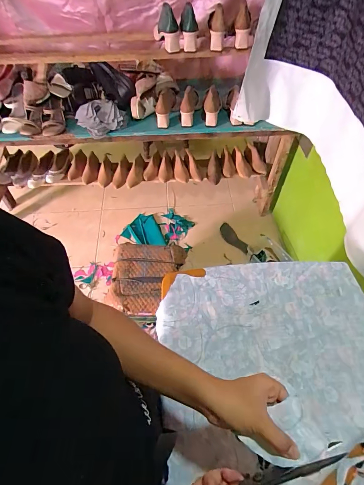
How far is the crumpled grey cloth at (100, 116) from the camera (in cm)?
122.0
